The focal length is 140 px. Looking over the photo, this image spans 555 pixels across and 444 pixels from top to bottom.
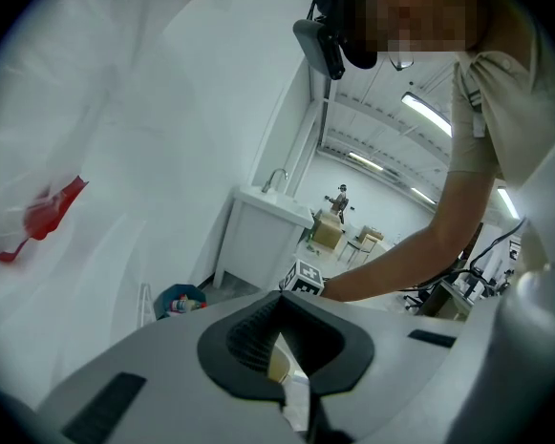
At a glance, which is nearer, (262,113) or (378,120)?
(262,113)

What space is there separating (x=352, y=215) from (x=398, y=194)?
1.862m

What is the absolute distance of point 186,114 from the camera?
0.341 metres

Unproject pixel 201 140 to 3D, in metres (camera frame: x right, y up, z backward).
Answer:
(-0.289, 0.306, -0.458)

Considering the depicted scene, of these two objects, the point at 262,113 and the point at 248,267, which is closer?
the point at 262,113

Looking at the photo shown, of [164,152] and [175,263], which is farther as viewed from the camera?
[175,263]

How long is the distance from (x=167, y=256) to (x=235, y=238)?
0.509 meters

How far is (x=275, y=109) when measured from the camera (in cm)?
83.8

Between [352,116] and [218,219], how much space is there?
12.750ft

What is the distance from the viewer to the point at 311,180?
456.3 centimetres

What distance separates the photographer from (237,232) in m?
0.982

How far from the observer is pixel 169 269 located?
21.38 inches

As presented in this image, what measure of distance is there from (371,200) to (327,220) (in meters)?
2.243

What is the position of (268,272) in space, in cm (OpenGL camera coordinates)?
(-6.4, -37.9, -103.9)

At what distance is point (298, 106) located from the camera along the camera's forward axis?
5.663ft

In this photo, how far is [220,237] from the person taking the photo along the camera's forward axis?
957mm

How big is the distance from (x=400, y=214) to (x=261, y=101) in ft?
18.549

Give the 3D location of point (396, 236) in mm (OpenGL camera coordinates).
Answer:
(4267, -545, -4263)

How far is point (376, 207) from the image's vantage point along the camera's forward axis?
4.280 metres

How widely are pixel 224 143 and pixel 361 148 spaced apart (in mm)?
4684

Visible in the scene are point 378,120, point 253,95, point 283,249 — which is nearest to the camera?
point 253,95

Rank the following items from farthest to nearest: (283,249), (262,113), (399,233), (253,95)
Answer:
1. (399,233)
2. (283,249)
3. (262,113)
4. (253,95)

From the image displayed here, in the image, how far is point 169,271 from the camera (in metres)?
0.545
